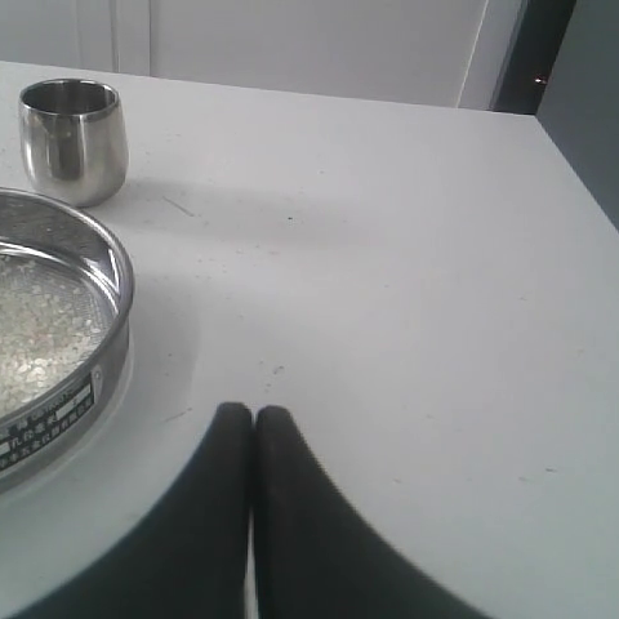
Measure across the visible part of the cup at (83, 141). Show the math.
Real size ≈ 7.6 cm
Opposite edges: (21, 146), (127, 139)
Size in pixels = √((127 - 21)² + (146 - 139)²) = 106 px
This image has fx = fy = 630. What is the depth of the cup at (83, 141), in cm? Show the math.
Depth = focal length · real size / size in pixels = 630 · 7.6 / 106 = 45.2 cm
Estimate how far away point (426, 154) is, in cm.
61.7
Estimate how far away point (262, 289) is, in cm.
42.9
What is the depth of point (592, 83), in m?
0.60
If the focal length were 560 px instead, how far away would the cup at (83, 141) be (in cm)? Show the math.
Depth = focal length · real size / size in pixels = 560 · 7.6 / 106 = 40.2 cm
